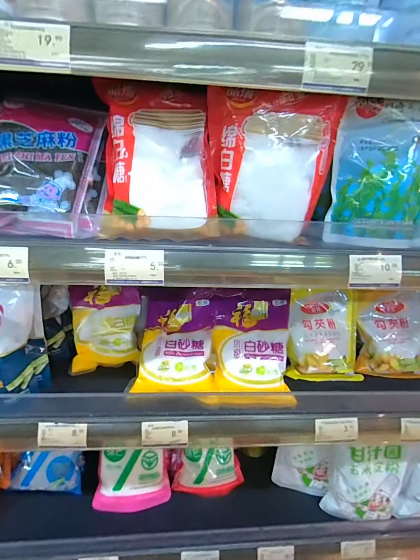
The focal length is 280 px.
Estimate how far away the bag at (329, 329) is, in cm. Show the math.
Edges: (320, 289), (321, 382)
Physical size: about 16.7 cm
Size in pixels = sqrt((321 - 320)^2 + (382 - 289)^2) = 93 px
Distance from the camera = focal length * physical size / size in pixels = 280 * 16.7 / 93 = 50.3 cm
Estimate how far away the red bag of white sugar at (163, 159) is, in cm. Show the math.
Edges: (155, 83), (155, 239)
Physical size: about 18.0 cm
Size in pixels = 239 - 83 = 156 px
Distance from the camera = focal length * physical size / size in pixels = 280 * 18.0 / 156 = 32.3 cm
